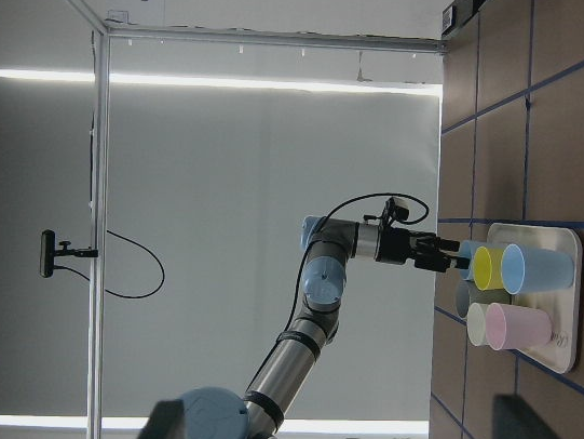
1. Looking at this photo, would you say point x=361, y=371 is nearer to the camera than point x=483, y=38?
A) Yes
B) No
B
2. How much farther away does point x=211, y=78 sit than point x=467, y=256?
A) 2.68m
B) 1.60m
B
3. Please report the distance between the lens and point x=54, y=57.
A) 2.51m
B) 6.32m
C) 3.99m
A
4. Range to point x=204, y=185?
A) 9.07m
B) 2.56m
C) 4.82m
B
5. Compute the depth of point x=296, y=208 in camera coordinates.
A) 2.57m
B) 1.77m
A
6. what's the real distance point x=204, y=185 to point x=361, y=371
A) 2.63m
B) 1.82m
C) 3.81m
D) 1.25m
D
